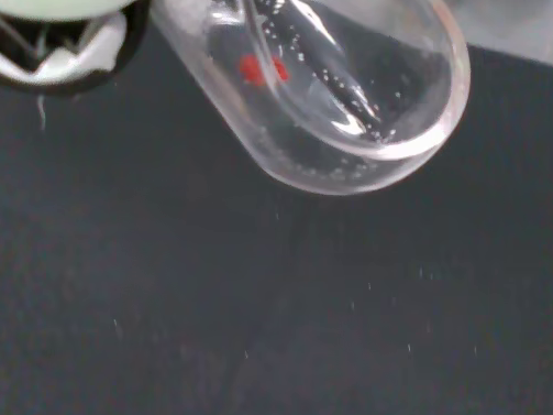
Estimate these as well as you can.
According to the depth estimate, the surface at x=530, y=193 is 52.9cm from the camera.
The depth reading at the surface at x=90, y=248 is 38.7cm.
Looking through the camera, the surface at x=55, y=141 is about 47.3cm away.
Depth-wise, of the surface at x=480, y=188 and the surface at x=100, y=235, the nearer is the surface at x=100, y=235.
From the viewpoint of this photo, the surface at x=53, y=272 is 36.6cm away.
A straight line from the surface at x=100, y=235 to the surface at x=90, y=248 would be 1.4cm long.
